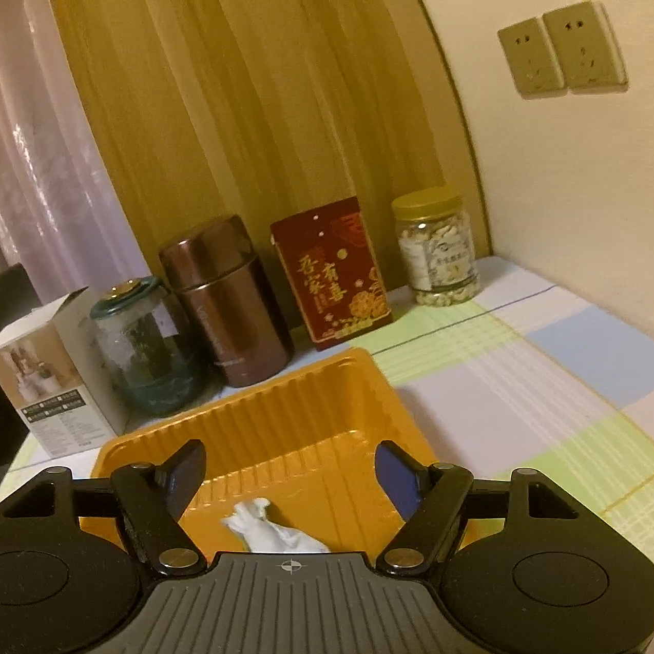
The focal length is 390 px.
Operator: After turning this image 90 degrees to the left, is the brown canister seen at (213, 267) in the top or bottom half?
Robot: Bottom
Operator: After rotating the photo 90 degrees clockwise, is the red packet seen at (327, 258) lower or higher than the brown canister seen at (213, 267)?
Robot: Lower
